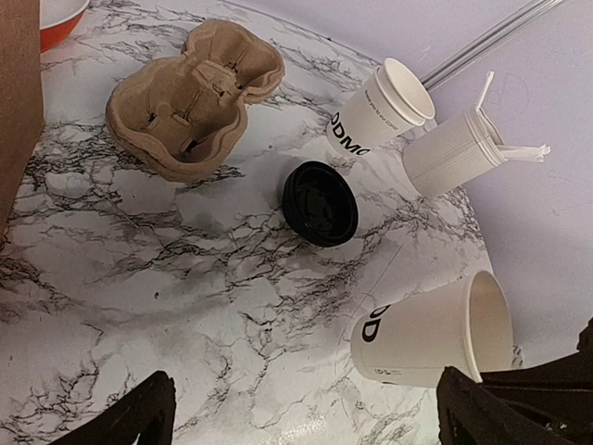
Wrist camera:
Operator: How wide is the lid at pixel (320, 209), for grasping purposes?
(A) 90 millimeters (B) 57 millimeters
Robot: A
Operator: depth of the lid at pixel (320, 209)
(A) 40 millimeters (B) 81 millimeters (C) 165 millimeters (D) 335 millimeters
Robot: D
Operator: From this vantage point, how far off is the brown pulp cup carrier?
(A) 261 millimeters (B) 129 millimeters
Robot: A
